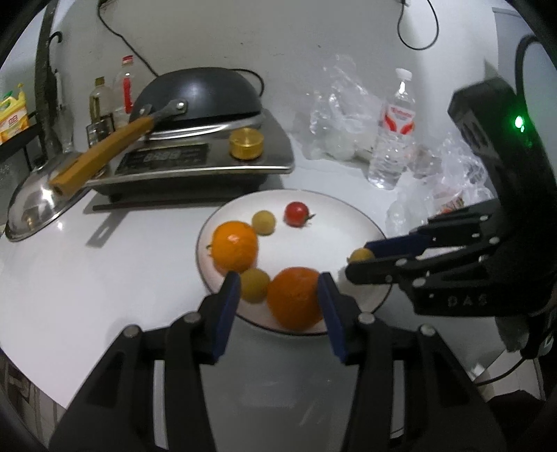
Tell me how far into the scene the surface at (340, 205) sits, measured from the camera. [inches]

9.3 in

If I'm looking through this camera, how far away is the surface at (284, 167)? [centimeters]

23.4 cm

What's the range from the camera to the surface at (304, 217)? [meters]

0.228 m

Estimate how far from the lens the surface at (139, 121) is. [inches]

8.8 in

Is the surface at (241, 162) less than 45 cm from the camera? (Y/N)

Y

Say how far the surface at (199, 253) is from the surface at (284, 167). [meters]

0.133 m

